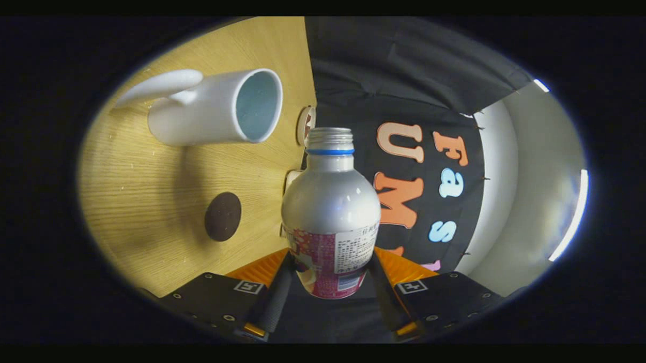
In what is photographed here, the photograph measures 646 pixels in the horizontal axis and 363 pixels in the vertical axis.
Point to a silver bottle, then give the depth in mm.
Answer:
(331, 201), 88 mm

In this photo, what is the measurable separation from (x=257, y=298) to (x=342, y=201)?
73 millimetres

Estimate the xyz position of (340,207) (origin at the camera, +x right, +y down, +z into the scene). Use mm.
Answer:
(9, 15, 87)

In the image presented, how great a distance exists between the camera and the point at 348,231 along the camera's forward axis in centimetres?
8.8

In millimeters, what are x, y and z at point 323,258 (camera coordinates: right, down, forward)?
(0, 53, 94)

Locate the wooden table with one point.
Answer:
(140, 201)

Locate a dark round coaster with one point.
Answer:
[222, 217]

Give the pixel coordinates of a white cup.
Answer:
[215, 113]

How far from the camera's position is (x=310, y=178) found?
0.096m

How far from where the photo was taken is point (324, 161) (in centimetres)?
9.3

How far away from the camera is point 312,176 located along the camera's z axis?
0.096m

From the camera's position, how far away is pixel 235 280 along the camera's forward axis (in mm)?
70

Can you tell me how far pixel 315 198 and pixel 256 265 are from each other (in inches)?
2.82

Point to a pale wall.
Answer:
(536, 164)

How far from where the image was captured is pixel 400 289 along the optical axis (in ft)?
0.210

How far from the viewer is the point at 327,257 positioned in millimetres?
94

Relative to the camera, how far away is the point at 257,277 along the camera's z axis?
0.279ft

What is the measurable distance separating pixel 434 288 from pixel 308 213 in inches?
3.36
